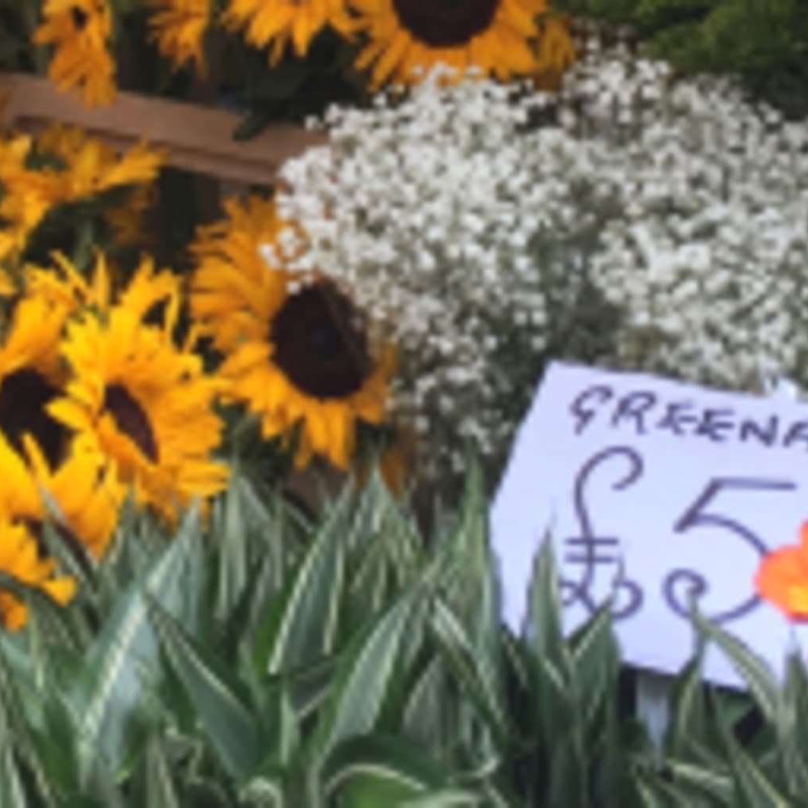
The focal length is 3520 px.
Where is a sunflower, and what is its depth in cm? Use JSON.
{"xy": [286, 338], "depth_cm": 232.6}
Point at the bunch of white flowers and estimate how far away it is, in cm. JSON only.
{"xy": [784, 278], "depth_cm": 199.4}
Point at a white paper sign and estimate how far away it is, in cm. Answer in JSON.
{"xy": [705, 506], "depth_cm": 189.2}
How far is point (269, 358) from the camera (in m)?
2.315
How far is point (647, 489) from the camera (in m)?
1.914
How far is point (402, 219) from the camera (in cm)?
211.5
